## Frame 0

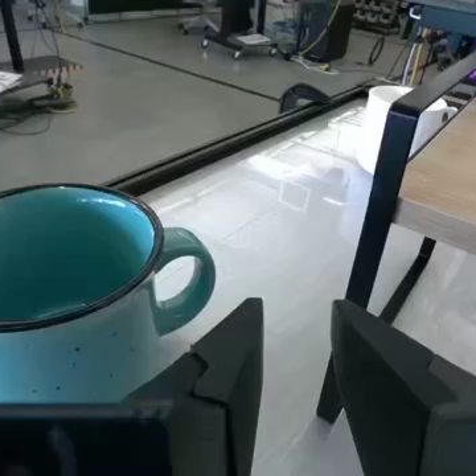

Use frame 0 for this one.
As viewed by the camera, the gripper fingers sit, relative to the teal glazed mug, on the right.
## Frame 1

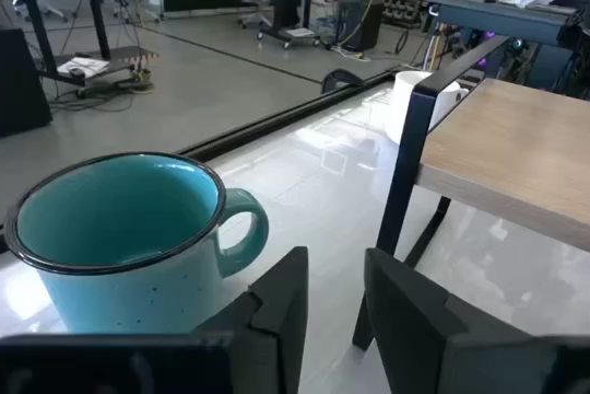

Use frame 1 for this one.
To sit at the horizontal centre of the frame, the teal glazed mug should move right.
